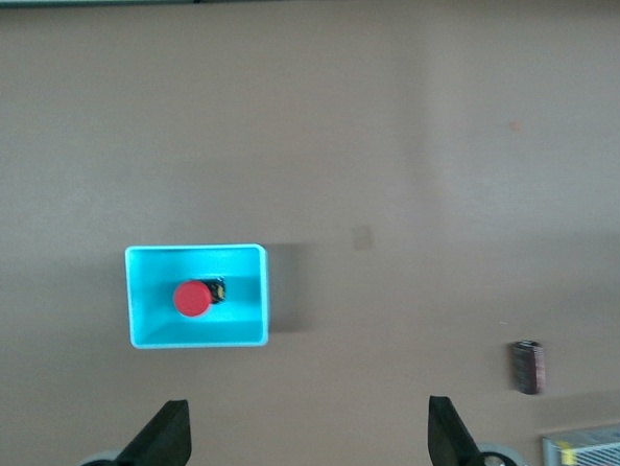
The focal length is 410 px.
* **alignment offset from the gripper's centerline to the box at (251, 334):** 0.09 m to the left, then 0.05 m down
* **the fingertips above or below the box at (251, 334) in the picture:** below
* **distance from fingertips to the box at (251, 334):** 0.31 m
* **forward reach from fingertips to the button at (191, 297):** 0.26 m
